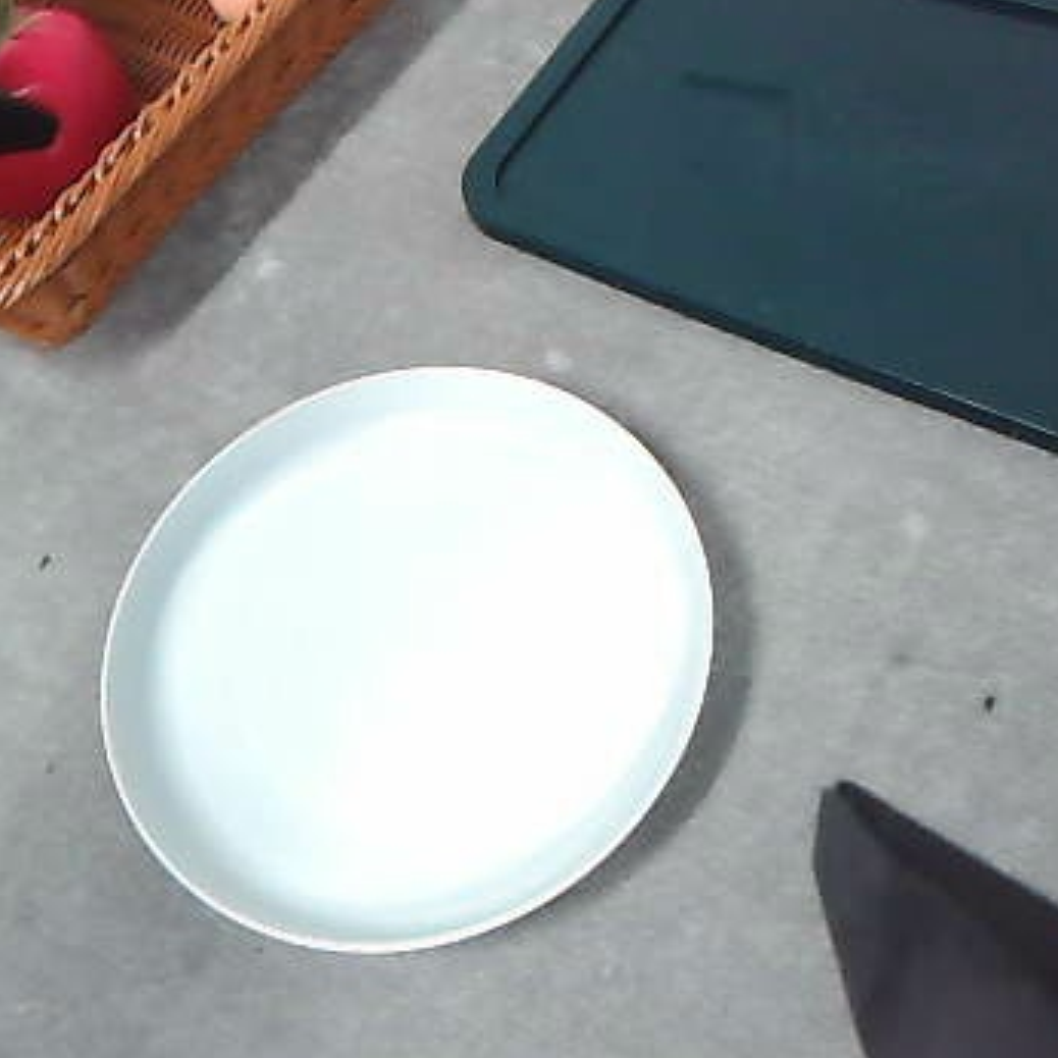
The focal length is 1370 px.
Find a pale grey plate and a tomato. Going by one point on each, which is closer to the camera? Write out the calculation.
Pale grey plate: pixel (408, 658), depth: about 41.3 cm
Tomato: pixel (62, 77), depth: about 50.1 cm
Compare the depths: 41.3 < 50.1
Answer: pale grey plate
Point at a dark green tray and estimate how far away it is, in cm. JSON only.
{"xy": [912, 184], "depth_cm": 44.8}
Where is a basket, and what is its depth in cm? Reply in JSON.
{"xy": [151, 172], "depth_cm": 50.0}
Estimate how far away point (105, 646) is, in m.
0.427
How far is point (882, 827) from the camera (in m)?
0.110
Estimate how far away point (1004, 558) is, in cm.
38.2
